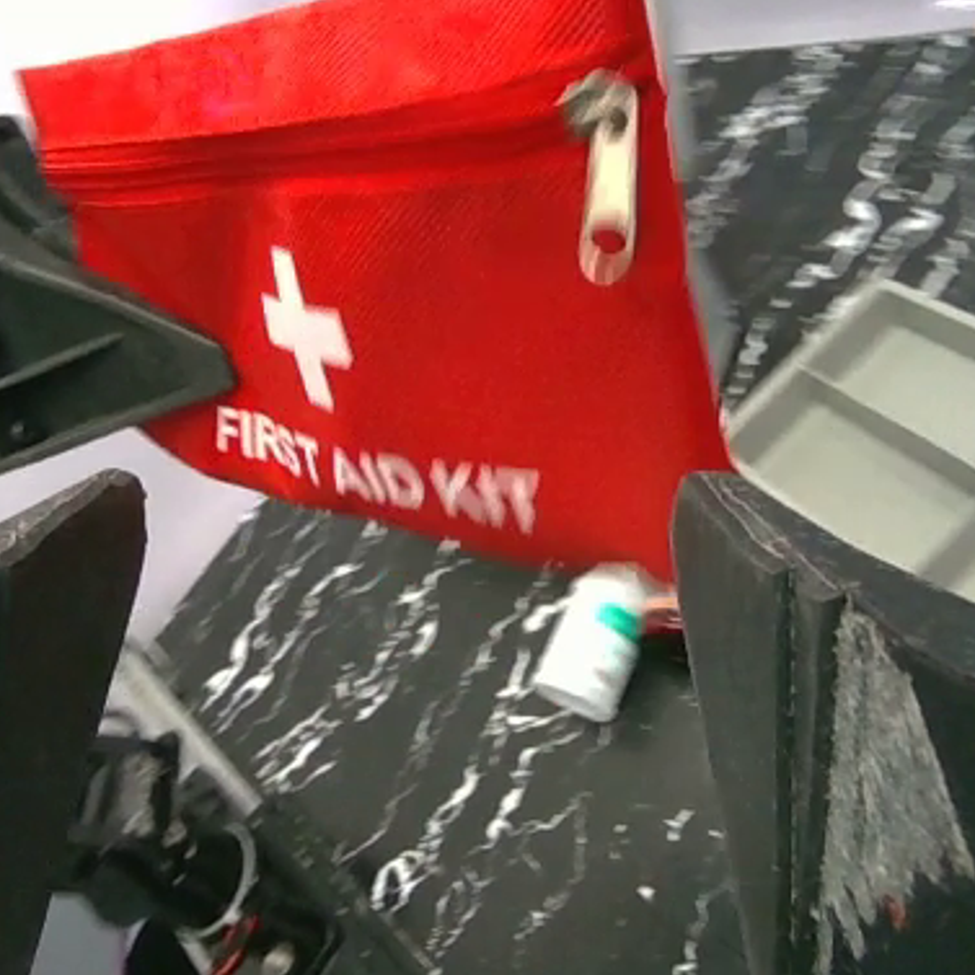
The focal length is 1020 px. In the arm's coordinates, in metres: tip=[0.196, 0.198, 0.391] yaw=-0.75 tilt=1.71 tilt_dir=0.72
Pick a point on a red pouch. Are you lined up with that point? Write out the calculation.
Red pouch: pixel (399, 184)
Spot straight below the gripper: below the picture
Gap right in the picture ≈ 0.006 m
Gap up in the picture ≈ 0.066 m
Picture right, in the arm's axes = (cos(yaw), sin(yaw)) = (cos(-0.75), sin(-0.75)) = (0.732, -0.682)
Picture up, in the arm's axes = (-sin(yaw), cos(yaw)) = (0.682, 0.732)
Move = gap right × picture right + gap up × picture up = 0.006 × (0.732, -0.682) + 0.066 × (0.682, 0.732) = (0.049, 0.044) m
Goal = tip + move = (0.196, 0.198) + (0.049, 0.044) = (0.245, 0.242) m
Distance to move = √(0.049² + 0.044²) = 0.066 m
Lined up (within 0.02 m)? 0.066 ≥ 0.02, so no
